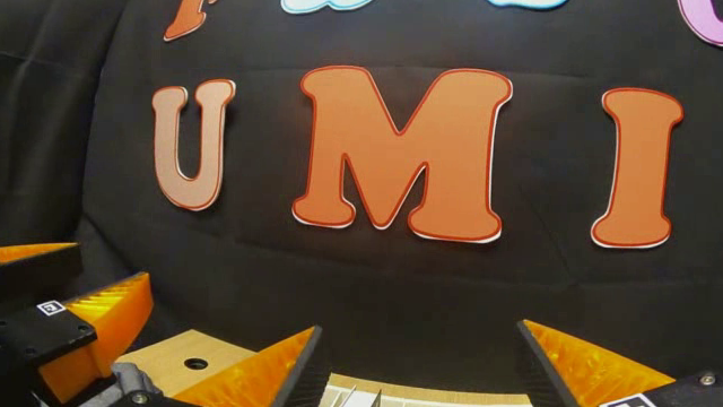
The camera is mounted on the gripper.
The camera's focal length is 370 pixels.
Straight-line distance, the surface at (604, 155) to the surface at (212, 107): 73.3 cm.
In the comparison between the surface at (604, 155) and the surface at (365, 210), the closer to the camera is the surface at (604, 155).
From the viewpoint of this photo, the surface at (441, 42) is 52.5 cm away.
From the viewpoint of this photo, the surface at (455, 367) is 60.7 cm away.
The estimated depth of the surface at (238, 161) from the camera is 67.6 cm.
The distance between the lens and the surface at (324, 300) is 66.3 cm.
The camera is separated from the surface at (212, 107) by 68.6 cm.
